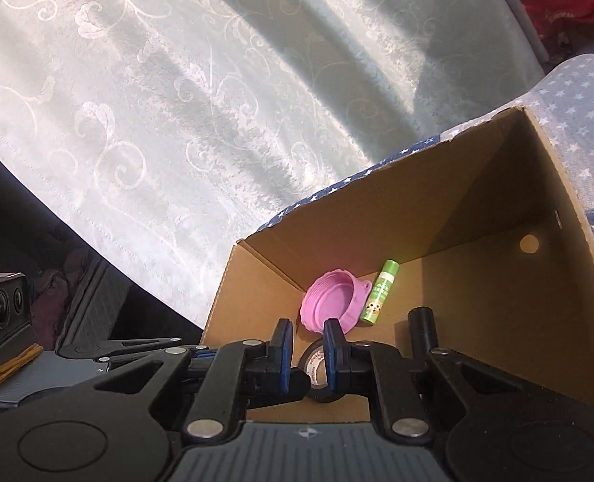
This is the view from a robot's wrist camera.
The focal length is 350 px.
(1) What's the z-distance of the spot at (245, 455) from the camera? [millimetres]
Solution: 50
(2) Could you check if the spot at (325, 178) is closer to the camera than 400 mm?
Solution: No
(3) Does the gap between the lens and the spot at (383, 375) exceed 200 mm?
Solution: No
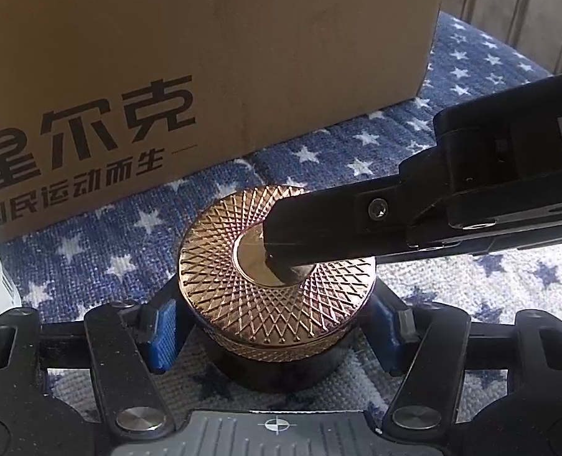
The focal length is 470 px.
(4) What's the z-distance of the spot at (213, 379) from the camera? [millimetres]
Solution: 146
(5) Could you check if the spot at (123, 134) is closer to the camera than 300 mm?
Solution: Yes
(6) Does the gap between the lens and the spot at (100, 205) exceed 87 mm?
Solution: Yes
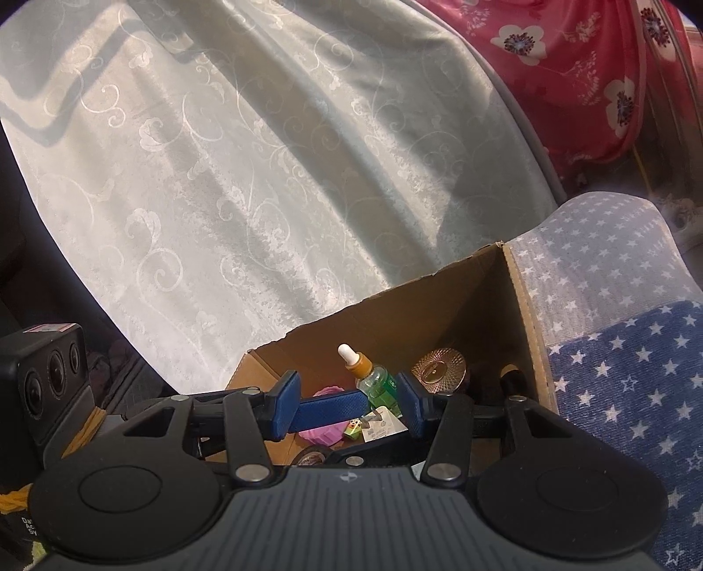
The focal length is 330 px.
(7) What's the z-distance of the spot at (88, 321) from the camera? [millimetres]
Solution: 2536
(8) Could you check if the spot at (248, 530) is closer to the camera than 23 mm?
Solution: No
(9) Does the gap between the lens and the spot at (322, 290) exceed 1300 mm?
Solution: No
